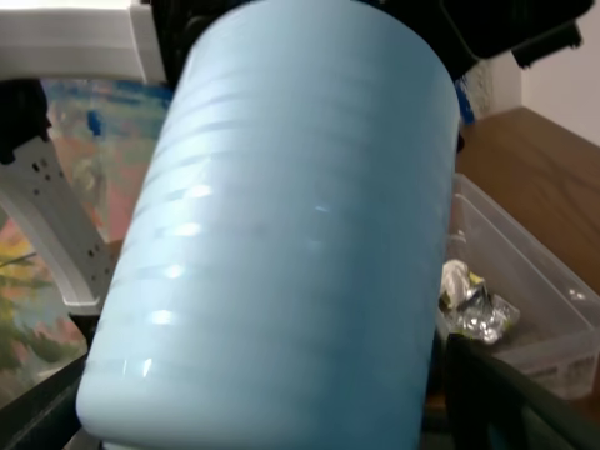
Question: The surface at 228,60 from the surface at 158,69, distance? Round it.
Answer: 20 cm.

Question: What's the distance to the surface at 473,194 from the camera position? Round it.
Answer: 57 cm.

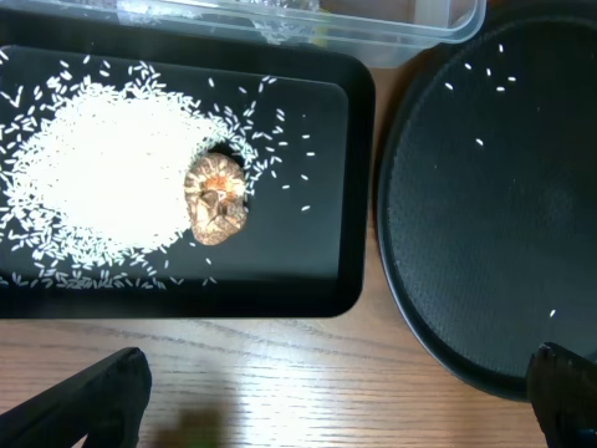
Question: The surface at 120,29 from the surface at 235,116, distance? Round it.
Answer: 9 cm.

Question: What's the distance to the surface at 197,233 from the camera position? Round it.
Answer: 29 cm.

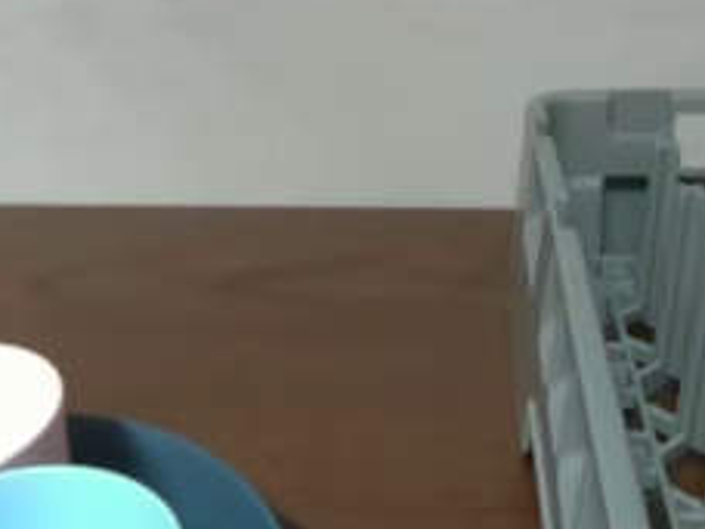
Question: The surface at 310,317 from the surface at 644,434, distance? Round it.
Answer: 19 cm.

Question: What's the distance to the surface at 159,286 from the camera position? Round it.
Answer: 54 cm.

